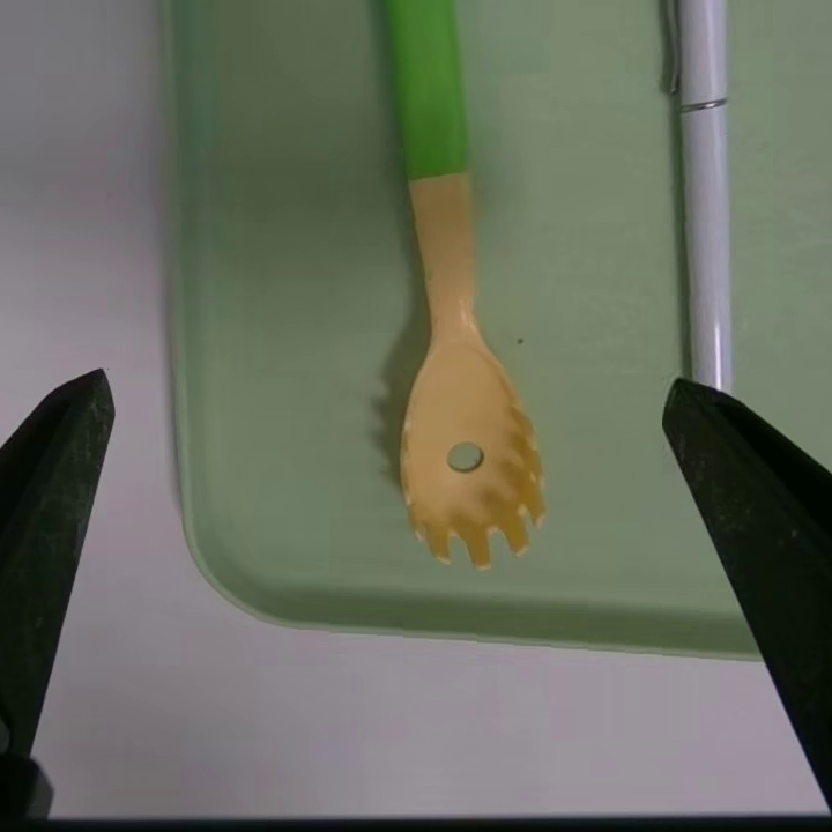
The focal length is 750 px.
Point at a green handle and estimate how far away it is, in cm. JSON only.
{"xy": [439, 134], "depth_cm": 16.5}
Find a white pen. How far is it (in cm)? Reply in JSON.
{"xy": [712, 281], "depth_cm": 17.8}
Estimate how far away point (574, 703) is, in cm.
23.5
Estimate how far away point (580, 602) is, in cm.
22.0
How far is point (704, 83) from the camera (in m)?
0.16
